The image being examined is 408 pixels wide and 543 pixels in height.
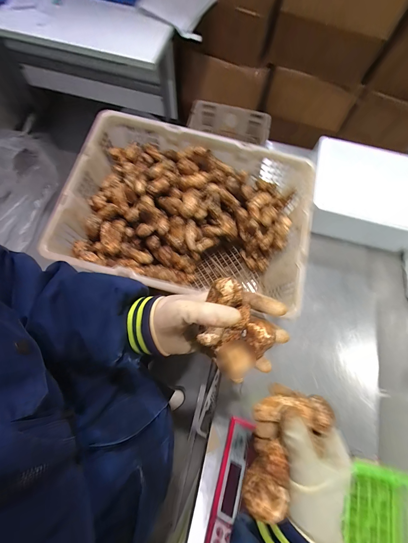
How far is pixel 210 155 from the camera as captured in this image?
543mm

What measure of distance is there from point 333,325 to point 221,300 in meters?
0.488

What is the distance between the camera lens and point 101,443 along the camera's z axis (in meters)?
0.295

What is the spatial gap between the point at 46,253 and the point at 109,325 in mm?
258

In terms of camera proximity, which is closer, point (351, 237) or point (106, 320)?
point (106, 320)

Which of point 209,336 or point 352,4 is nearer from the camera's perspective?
point 209,336

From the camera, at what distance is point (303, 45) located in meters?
1.245

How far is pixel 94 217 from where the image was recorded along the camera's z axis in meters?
0.487

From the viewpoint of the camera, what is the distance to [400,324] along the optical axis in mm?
621

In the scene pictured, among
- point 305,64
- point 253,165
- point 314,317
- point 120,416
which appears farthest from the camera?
point 305,64

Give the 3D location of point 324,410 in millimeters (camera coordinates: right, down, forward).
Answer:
(109, 125, 208)

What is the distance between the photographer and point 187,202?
0.485 meters

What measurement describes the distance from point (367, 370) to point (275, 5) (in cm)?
153.0

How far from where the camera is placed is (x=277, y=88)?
4.809ft

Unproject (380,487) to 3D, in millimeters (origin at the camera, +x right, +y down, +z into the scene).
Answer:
(309, 381, 405)

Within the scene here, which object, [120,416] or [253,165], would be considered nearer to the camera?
[120,416]

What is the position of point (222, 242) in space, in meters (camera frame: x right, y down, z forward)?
(0.047, -0.074, 0.591)

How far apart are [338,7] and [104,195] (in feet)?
4.867

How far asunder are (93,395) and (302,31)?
69.57 inches

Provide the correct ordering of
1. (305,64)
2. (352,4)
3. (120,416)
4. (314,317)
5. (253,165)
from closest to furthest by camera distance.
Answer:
(120,416)
(253,165)
(314,317)
(352,4)
(305,64)

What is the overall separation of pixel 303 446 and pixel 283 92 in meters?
1.896

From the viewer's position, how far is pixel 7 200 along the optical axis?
4.463ft

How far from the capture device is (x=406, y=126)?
1372mm
